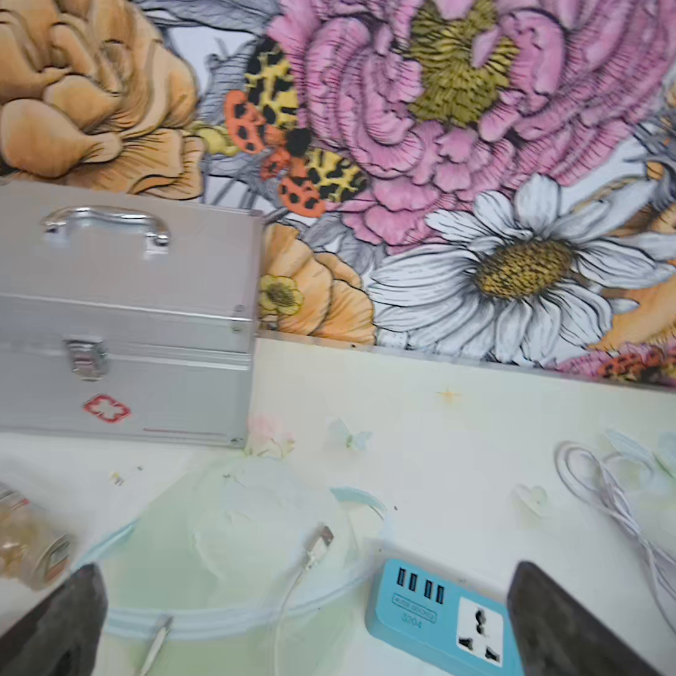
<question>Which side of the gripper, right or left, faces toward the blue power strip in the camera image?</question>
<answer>right</answer>
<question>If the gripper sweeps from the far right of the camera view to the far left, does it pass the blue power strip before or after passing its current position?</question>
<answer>before</answer>
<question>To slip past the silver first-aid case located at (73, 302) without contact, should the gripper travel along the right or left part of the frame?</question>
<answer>right</answer>
